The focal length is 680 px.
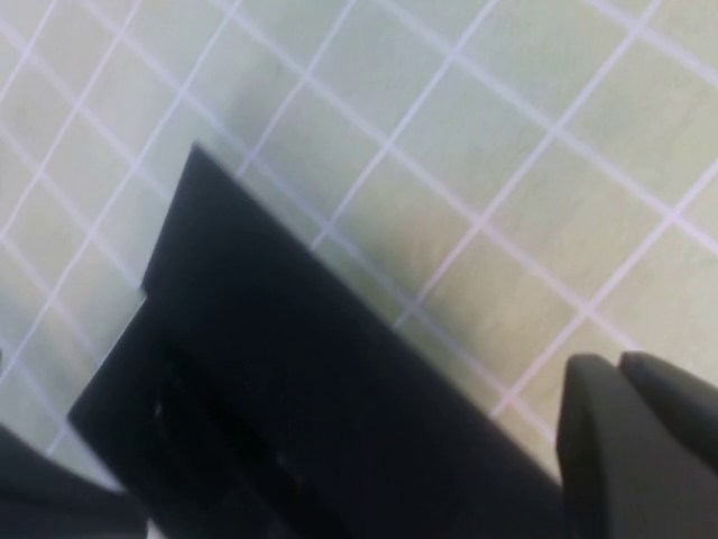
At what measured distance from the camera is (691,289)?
240mm

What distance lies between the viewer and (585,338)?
0.823 ft

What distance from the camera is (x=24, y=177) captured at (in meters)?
0.36

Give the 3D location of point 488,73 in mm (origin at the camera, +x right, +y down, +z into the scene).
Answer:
(52, -83, 271)

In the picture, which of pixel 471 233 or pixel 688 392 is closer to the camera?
pixel 688 392

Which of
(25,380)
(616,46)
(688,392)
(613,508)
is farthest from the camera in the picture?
(25,380)

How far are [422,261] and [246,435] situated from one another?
96 millimetres

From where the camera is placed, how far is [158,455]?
0.28 meters

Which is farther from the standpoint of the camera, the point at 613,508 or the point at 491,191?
the point at 491,191

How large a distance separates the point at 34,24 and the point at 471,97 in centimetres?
25.0

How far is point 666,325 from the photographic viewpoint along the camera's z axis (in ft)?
0.79

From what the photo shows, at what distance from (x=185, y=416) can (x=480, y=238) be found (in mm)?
137

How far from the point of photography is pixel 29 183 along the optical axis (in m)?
0.36

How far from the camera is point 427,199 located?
273 millimetres

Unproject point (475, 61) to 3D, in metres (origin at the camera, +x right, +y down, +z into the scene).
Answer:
(0.047, -0.089, 0.273)

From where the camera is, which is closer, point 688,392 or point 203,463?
point 688,392

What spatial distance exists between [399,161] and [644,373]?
18.8 centimetres

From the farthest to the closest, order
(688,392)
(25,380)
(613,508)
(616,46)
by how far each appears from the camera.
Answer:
(25,380) > (616,46) > (688,392) > (613,508)

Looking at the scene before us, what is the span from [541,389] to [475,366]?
0.083 ft

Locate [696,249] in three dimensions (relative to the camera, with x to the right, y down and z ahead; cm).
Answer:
(11.9, -1.2, 24.0)

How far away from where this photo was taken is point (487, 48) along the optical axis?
272 millimetres

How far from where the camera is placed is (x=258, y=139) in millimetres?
306
